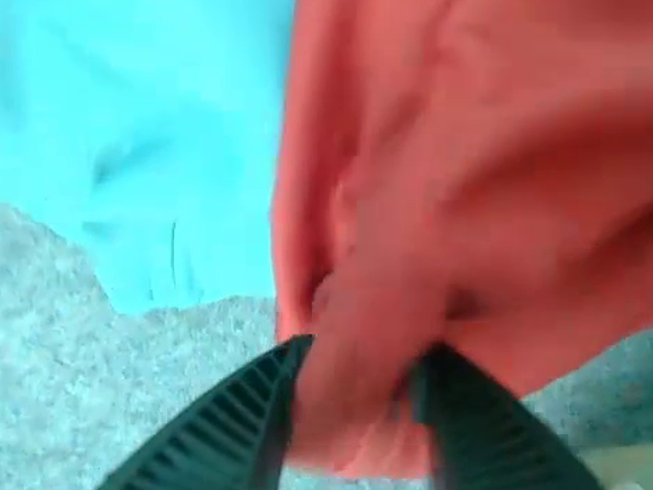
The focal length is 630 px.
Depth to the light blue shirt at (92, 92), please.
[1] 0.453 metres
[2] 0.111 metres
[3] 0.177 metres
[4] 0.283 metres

[3] 0.177 metres

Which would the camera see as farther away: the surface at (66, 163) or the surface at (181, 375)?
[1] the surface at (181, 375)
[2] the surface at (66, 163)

[1] the surface at (181, 375)

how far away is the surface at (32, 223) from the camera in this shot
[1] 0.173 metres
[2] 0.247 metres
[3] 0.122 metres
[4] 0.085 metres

[2] 0.247 metres

